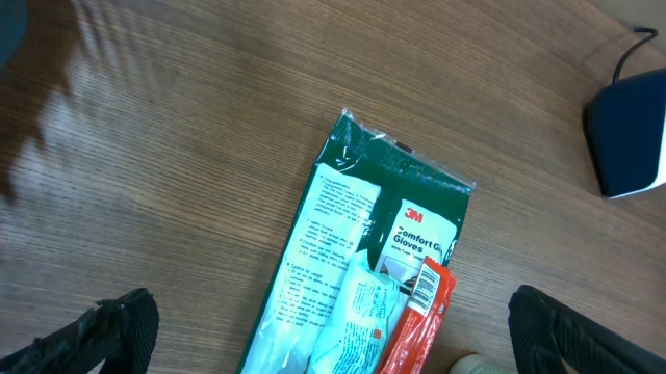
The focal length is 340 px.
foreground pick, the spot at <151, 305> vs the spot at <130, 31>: the spot at <151, 305>
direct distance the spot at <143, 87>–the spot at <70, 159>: 6.5 cm
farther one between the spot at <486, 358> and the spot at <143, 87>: the spot at <486, 358>
